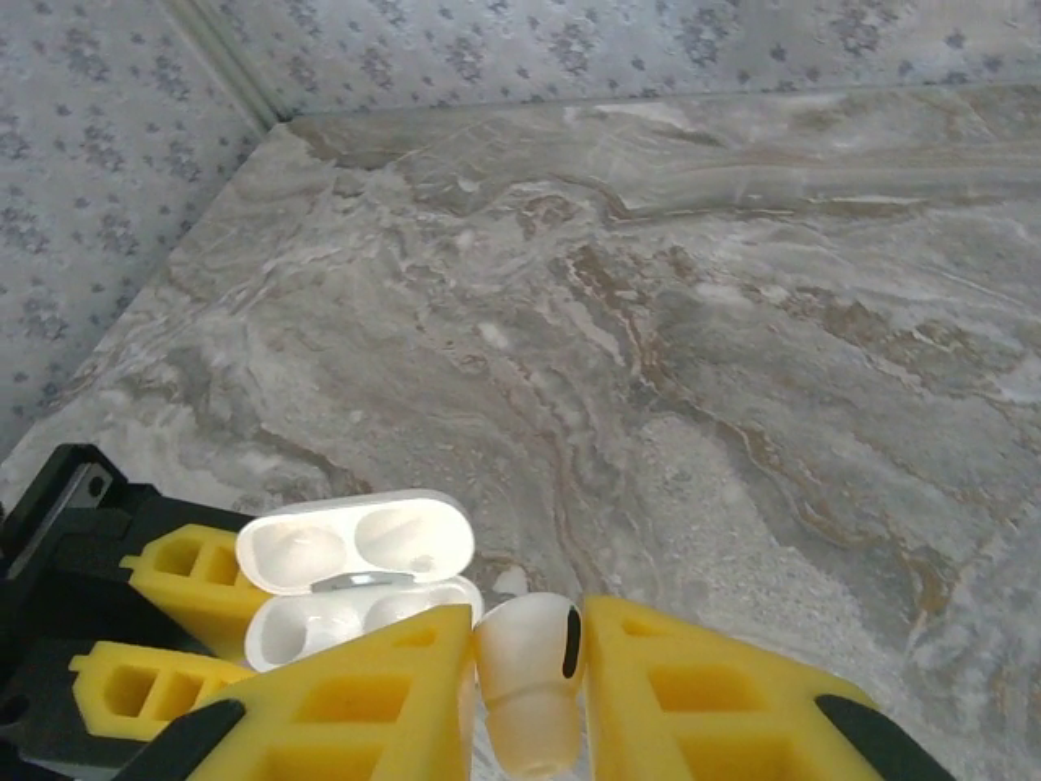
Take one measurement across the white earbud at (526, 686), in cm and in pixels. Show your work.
Physical span ≈ 1.4 cm
Opposite edges: (482, 686), (579, 686)
Span in the image = 579 - 482 = 97 px
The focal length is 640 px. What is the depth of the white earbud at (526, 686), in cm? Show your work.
Depth = focal length * physical span / span in the image = 640 * 1.4 / 97 = 9.2 cm
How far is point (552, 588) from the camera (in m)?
0.340
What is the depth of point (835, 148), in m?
0.438
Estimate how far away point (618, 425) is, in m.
0.379
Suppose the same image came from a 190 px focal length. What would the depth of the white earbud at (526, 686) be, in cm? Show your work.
Depth = focal length * physical span / span in the image = 190 * 1.4 / 97 = 2.7 cm
